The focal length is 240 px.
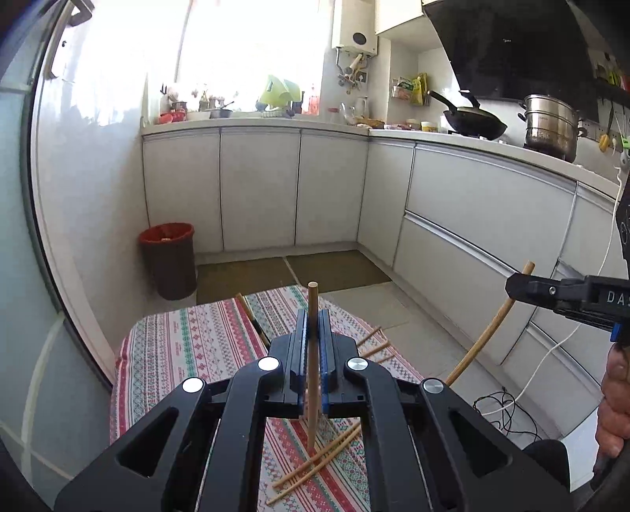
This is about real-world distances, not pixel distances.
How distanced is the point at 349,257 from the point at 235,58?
1663 millimetres

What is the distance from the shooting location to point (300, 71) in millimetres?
1424

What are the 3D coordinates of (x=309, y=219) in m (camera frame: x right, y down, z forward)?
(-0.032, -0.210, 1.357)

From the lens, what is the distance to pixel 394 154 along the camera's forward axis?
1.071 meters

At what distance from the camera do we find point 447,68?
107.4 centimetres

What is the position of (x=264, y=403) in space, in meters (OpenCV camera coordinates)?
(-0.016, 0.046, 0.066)

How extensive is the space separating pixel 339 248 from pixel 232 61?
5.196ft

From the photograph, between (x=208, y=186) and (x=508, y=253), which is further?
(x=208, y=186)

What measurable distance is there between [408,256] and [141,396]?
111.8cm

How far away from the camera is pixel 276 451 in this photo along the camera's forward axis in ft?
0.927

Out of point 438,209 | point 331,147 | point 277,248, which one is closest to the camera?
point 438,209

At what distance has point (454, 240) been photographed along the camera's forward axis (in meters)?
0.817

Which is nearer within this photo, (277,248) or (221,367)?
(221,367)

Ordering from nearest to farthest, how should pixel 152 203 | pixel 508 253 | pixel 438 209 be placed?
pixel 508 253 → pixel 438 209 → pixel 152 203

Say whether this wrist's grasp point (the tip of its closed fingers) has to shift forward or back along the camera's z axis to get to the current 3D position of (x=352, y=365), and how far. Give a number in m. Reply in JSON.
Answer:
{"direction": "back", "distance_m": 0.052}

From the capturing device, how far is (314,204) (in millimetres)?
1320

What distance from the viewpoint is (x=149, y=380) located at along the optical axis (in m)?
0.352

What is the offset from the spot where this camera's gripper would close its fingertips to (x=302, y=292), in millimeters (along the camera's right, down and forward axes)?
(-35, 63, 540)

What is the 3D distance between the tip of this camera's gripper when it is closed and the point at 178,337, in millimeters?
484

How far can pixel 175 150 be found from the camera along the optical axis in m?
0.930

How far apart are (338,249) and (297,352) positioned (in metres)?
1.451

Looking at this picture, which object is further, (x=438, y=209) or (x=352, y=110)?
(x=352, y=110)

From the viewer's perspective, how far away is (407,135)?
0.931 metres

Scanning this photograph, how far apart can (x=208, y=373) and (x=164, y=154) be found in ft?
3.333

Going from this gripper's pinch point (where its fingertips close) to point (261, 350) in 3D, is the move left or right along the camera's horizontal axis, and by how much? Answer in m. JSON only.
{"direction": "left", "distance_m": 0.113}

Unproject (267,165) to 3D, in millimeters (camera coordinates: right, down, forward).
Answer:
(-236, -458, 1132)

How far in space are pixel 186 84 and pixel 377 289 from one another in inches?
71.58
